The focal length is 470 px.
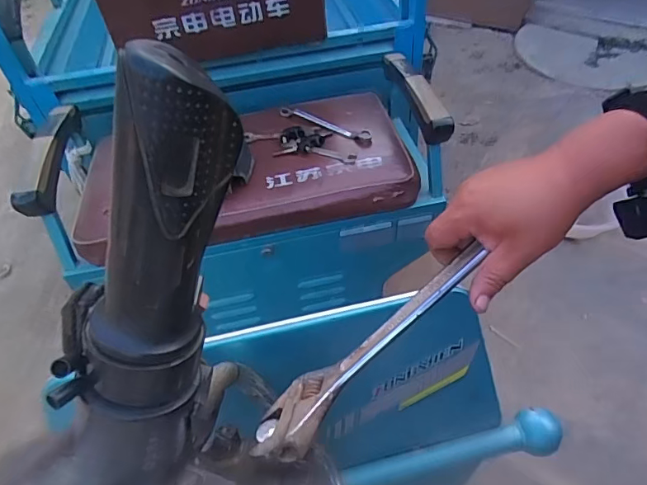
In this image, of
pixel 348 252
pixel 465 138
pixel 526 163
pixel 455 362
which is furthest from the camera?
pixel 465 138

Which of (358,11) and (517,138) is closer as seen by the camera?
(358,11)

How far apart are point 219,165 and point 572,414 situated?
121.4 cm

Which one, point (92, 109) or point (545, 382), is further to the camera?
point (545, 382)

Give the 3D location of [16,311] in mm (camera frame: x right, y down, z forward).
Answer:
(-928, 209, 1471)

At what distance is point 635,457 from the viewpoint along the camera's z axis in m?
1.019

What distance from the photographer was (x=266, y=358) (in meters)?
0.495

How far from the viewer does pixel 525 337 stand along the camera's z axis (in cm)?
127.9

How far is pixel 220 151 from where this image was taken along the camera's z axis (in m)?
0.168

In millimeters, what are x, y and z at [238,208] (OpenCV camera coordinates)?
(-144, -58, 805)

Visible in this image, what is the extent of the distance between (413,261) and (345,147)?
26.9 centimetres

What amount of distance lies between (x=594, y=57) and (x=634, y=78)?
0.190 m

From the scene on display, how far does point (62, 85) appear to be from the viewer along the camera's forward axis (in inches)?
37.60

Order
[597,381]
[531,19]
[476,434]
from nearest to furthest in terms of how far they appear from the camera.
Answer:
[476,434], [597,381], [531,19]

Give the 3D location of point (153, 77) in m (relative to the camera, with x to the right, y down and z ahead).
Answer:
(-0.049, -0.048, 0.139)

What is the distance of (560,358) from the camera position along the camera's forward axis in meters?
1.228

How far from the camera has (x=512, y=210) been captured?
0.345 m

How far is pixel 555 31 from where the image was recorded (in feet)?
7.212

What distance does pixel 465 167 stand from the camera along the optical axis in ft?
5.719

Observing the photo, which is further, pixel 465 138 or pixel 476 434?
pixel 465 138

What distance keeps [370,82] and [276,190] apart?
378mm

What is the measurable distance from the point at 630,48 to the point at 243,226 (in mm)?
2153

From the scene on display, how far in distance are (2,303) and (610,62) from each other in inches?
98.87
